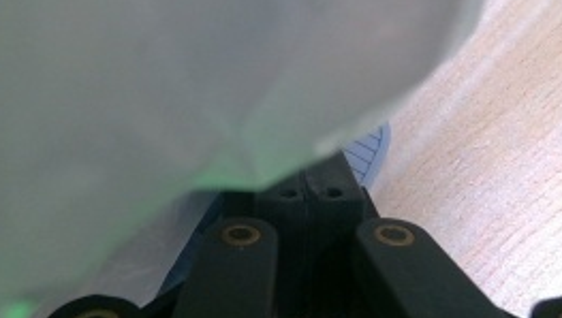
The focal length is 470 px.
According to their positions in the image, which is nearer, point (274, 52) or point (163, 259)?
point (163, 259)

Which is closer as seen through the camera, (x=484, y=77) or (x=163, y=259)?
(x=163, y=259)

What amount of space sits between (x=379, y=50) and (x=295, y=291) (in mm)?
67

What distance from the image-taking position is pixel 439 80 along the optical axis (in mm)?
125

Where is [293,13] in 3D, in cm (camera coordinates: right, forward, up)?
(0.3, 13.0, 4.1)

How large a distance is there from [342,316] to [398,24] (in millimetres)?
75

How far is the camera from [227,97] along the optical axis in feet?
0.413

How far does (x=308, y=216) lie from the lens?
0.257 feet

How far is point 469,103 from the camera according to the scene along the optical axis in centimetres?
12.3

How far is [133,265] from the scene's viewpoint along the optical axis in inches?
4.06

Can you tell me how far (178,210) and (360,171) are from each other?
0.045 meters

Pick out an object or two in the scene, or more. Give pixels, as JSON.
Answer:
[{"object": "hanging white bag", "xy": [97, 45]}]

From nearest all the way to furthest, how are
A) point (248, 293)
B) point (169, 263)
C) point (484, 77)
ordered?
point (248, 293), point (169, 263), point (484, 77)

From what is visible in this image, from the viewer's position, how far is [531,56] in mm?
125

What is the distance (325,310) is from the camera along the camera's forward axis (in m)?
0.079

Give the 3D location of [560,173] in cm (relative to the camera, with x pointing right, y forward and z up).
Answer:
(6.6, 11.4, -0.3)

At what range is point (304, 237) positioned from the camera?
0.078 m
